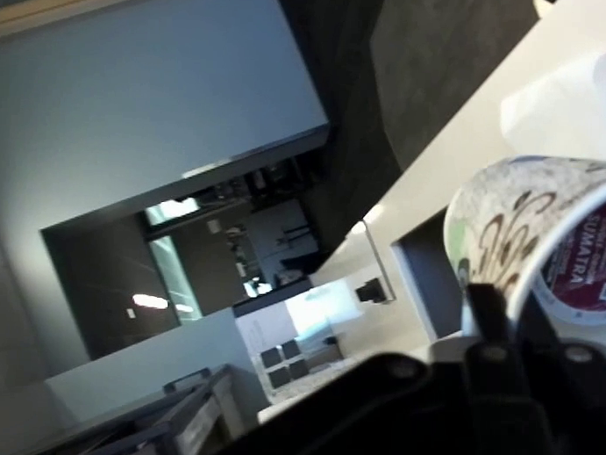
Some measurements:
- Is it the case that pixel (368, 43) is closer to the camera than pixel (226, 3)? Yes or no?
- yes
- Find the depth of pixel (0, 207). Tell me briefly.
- Around 15.9 feet.
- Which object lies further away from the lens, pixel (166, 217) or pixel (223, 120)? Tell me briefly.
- It would be pixel (166, 217).
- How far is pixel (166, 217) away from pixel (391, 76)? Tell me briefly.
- Close to 10.9 feet.
